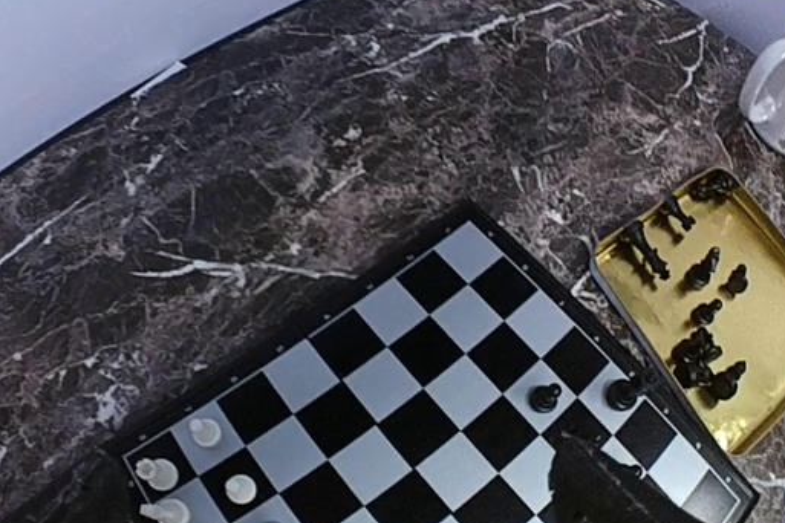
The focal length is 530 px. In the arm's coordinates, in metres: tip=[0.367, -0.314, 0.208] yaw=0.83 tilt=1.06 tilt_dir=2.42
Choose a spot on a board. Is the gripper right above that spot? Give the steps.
Board: at (387, 433)
Going straight down, the gripper lands at: (352, 520)
Offset right in the picture ≈ 0.020 m
Offset up in the picture ≈ 0.047 m
Picture right, in the arm's axes = (cos(yaw), sin(yaw)) = (cos(0.83), sin(0.83)) = (0.675, 0.738)
Picture up, in the arm's axes = (-sin(yaw), cos(yaw)) = (-0.738, 0.675)
Move = offset right × picture right + offset up × picture up = 0.020 × (0.675, 0.738) + 0.047 × (-0.738, 0.675) = (-0.021, 0.046) m
Target = tip + move = (0.367, -0.314) + (-0.021, 0.046) = (0.346, -0.268) m
Length of the move = √((-0.021)² + 0.046²) = 0.051 m
Lined up (within 0.02 m)? 0.051 ≥ 0.02, so no
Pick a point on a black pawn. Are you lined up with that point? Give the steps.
Black pawn: at (543, 398)
Going straight down, the gripper lands at: (352, 520)
Offset right in the picture ≈ 0.107 m
Offset up in the picture ≈ 0.057 m
Picture right, in the arm's axes = (cos(yaw), sin(yaw)) = (cos(0.83), sin(0.83)) = (0.675, 0.738)
Picture up, in the arm's axes = (-sin(yaw), cos(yaw)) = (-0.738, 0.675)
Move = offset right × picture right + offset up × picture up = 0.107 × (0.675, 0.738) + 0.057 × (-0.738, 0.675) = (0.030, 0.117) m
Target = tip + move = (0.367, -0.314) + (0.030, 0.117) = (0.397, -0.197) m
Length of the move = √(0.030² + 0.117²) = 0.121 m
Lined up (within 0.02 m)? 0.121 ≥ 0.02, so no
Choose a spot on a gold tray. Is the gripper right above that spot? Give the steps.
Gold tray: at (771, 326)
Going straight down, the gripper lands at: (352, 520)
Offset right in the picture ≈ 0.307 m
Offset up in the picture ≈ 0.083 m
Picture right, in the arm's axes = (cos(yaw), sin(yaw)) = (cos(0.83), sin(0.83)) = (0.675, 0.738)
Picture up, in the arm's axes = (-sin(yaw), cos(yaw)) = (-0.738, 0.675)
Move = offset right × picture right + offset up × picture up = 0.307 × (0.675, 0.738) + 0.083 × (-0.738, 0.675) = (0.146, 0.283) m
Target = tip + move = (0.367, -0.314) + (0.146, 0.283) = (0.513, -0.031) m
Length of the move = √(0.146² + 0.283²) = 0.318 m
Lined up (within 0.02 m)? 0.318 ≥ 0.02, so no
